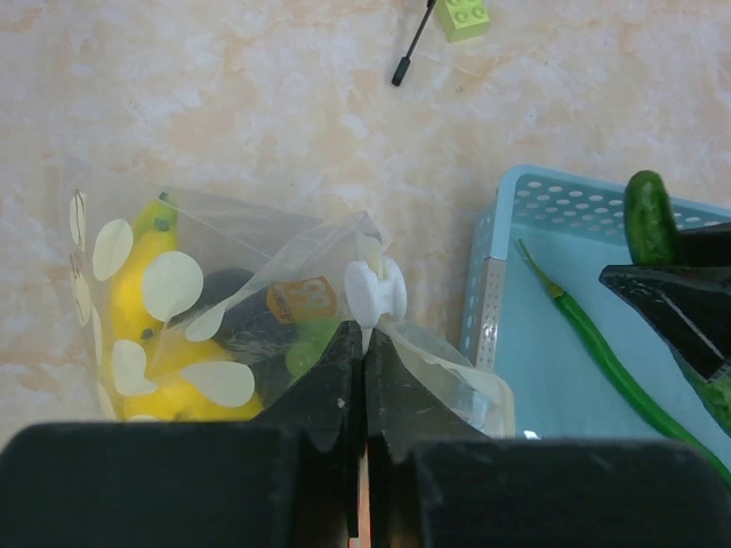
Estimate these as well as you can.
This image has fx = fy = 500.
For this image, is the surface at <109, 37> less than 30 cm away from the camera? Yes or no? No
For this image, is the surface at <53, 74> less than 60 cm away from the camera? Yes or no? Yes
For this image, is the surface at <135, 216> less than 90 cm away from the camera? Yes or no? Yes
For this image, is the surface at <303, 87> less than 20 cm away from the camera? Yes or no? No
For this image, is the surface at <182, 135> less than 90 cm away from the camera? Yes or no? Yes
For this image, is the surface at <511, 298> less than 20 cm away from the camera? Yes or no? No
